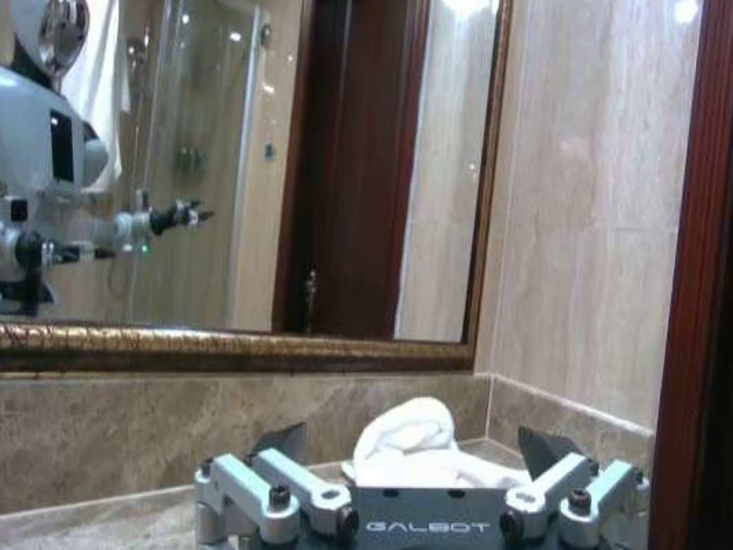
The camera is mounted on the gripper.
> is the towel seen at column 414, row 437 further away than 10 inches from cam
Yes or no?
yes
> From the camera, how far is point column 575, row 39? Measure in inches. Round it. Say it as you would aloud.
forty inches
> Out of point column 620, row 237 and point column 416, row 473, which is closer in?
point column 416, row 473
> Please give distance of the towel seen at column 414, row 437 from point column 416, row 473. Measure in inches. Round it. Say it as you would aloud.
three inches
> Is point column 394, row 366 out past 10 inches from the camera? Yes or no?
yes
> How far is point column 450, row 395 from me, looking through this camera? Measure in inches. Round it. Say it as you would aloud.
thirty-eight inches
